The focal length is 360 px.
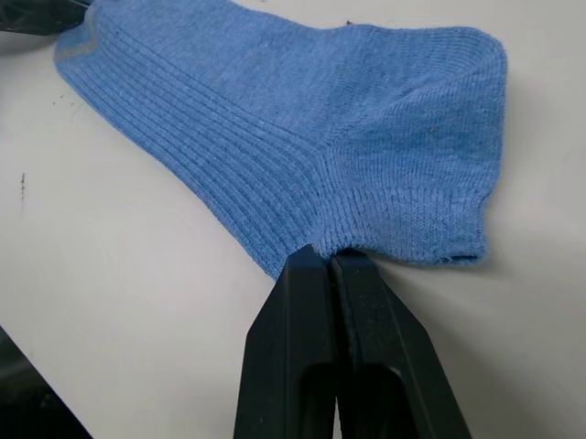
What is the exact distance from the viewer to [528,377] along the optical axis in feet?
0.265

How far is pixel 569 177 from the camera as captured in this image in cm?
9.3

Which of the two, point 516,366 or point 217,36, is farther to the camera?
point 217,36

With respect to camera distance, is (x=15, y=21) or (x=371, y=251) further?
(x=15, y=21)

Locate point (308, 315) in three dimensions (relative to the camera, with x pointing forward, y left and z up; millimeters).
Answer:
(64, -2, -17)

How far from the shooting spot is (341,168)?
105 millimetres

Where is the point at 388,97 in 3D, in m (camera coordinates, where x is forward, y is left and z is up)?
(0.109, -0.029, 0.037)

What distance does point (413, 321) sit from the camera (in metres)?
0.066

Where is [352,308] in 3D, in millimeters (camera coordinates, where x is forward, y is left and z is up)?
(66, -11, -17)

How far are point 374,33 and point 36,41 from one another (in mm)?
192

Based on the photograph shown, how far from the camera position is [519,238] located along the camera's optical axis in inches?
3.56

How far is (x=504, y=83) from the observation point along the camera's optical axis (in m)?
0.092

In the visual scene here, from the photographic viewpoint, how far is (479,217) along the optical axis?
9.1 centimetres

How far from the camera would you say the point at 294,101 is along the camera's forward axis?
122 millimetres

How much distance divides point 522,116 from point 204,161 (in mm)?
100

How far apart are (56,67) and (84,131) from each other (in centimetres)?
5.2

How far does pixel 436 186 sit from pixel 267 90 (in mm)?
69

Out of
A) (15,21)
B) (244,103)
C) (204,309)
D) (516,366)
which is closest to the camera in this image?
(516,366)

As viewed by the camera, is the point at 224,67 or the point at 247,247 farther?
the point at 224,67

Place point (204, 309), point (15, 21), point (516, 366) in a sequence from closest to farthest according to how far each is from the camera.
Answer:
point (516, 366), point (204, 309), point (15, 21)

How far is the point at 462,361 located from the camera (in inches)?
3.34

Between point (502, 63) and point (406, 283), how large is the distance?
0.064 metres

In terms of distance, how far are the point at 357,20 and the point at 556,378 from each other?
127mm
